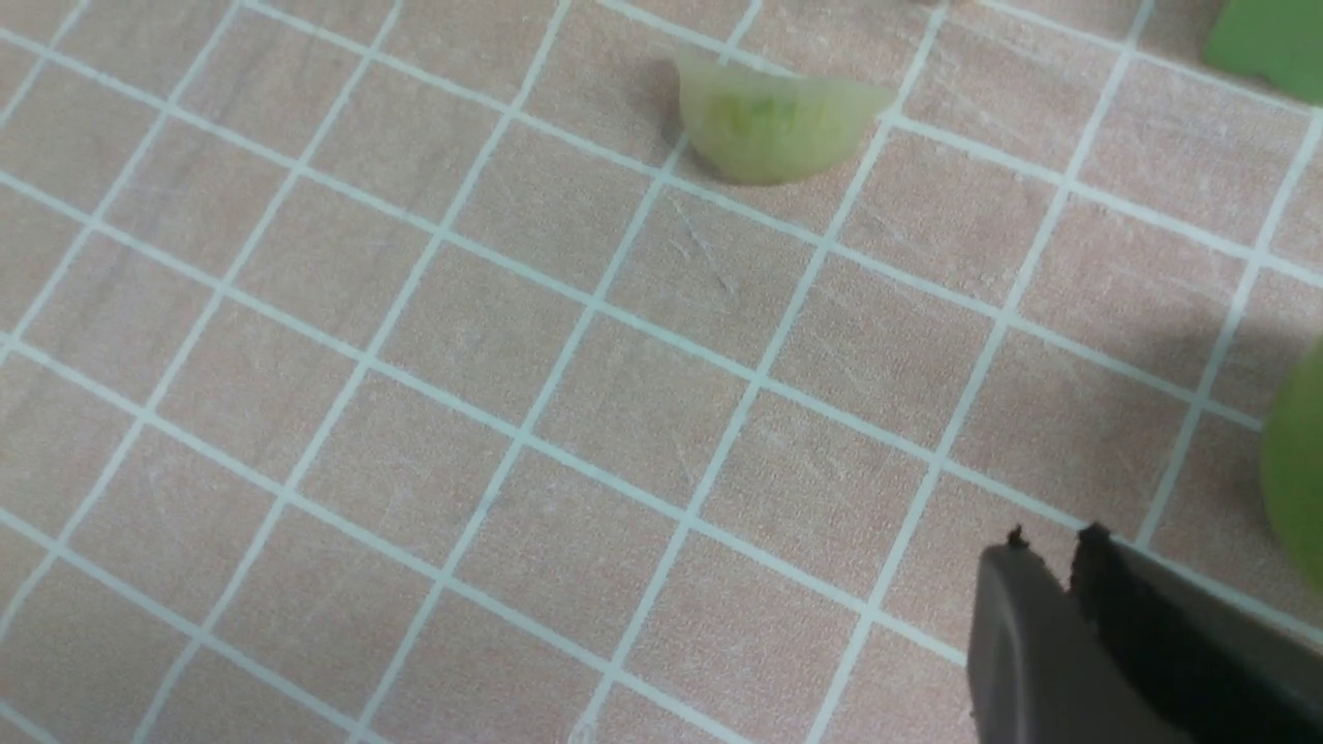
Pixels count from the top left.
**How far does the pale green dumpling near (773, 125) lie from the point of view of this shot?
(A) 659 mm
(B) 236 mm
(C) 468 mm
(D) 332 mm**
B

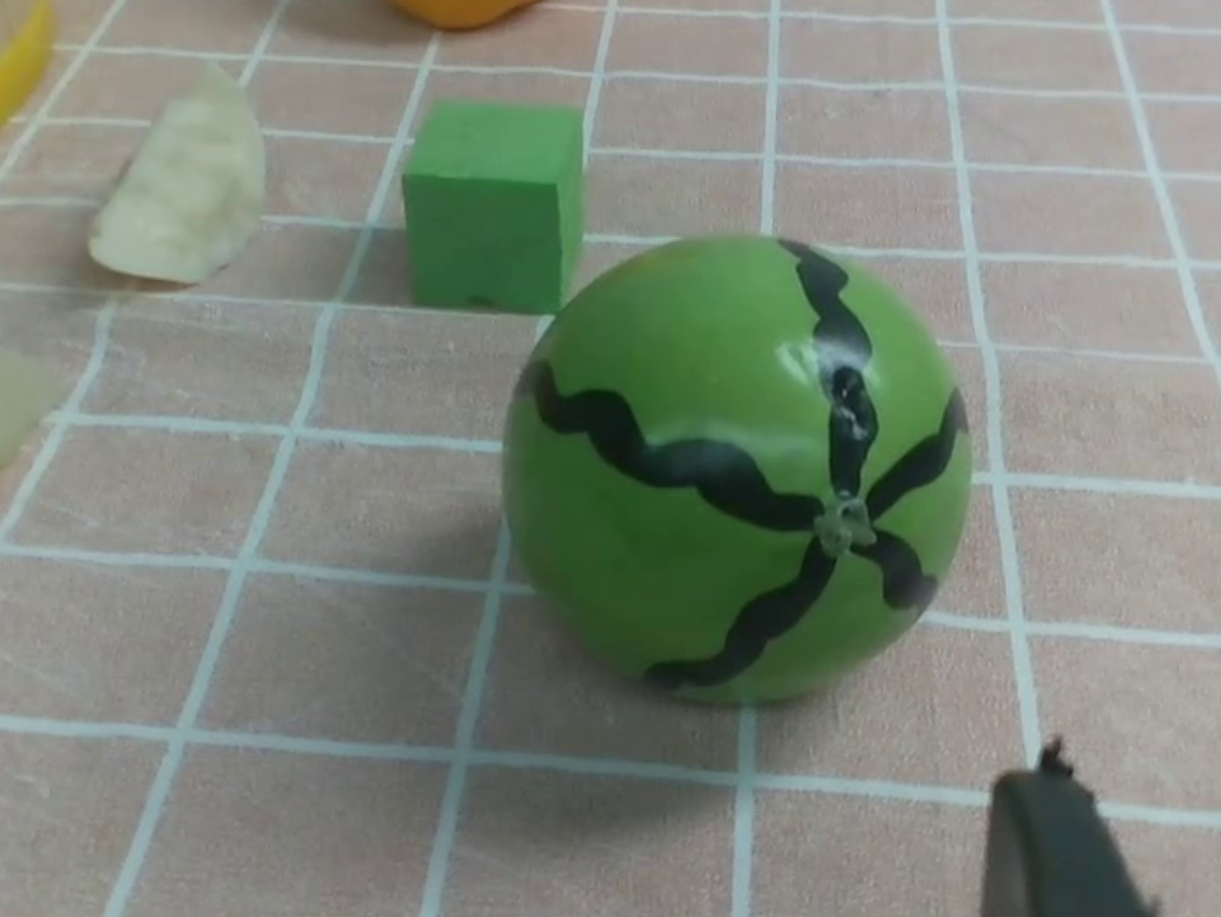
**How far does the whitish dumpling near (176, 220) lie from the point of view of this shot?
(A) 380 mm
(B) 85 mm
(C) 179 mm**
A

